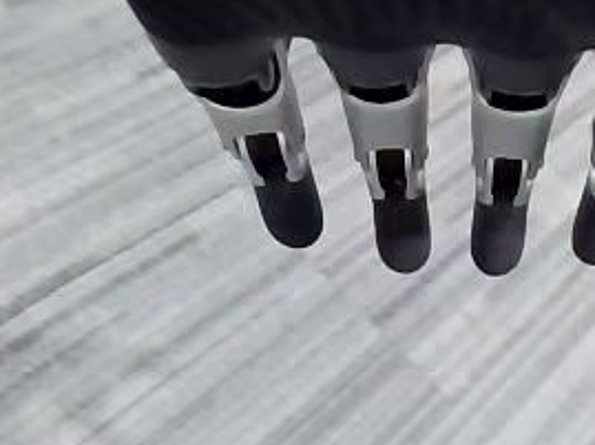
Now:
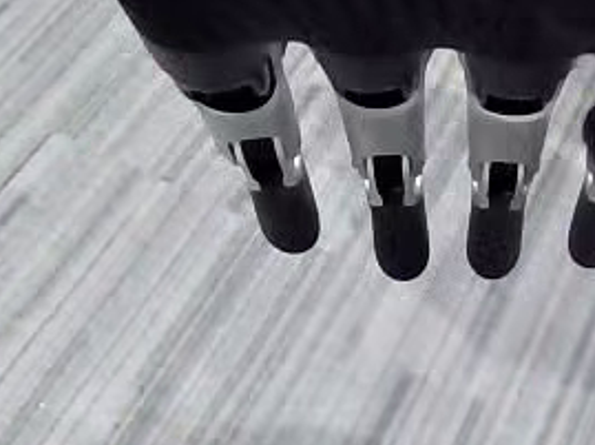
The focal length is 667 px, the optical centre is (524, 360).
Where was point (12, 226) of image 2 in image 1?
[175, 262]
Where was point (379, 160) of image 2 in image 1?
on the gripper
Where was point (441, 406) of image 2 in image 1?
out of view
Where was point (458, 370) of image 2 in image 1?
out of view
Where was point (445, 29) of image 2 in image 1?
on the gripper
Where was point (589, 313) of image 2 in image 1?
out of view
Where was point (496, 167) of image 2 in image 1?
on the gripper
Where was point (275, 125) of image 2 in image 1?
on the gripper
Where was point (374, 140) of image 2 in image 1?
on the gripper
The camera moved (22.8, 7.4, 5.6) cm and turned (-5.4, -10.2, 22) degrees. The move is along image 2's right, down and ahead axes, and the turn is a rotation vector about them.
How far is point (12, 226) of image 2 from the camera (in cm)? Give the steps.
Match in image 1: (175, 262)
Lens distortion: small
Without the rotation = (175, 262) rotated by (5.4, 10.2, -22) degrees = (288, 316)
Disparity in x = 288 - 12 = 276 px
Pixels from centre = 288 - 524 = -236 px
Depth = (focal length · move right - pixels from centre · move ahead) / disparity = (667 · 22.8 - (-236) · 5.6) / 276 = (15207.6 - (-1321.6)) / 276 = 16529.2 / 276 = 59.9 cm
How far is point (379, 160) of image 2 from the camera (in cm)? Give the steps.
Match in image 1: it moves with the camera, so can't triangulate
Estimated depth ≈ 13.5 cm
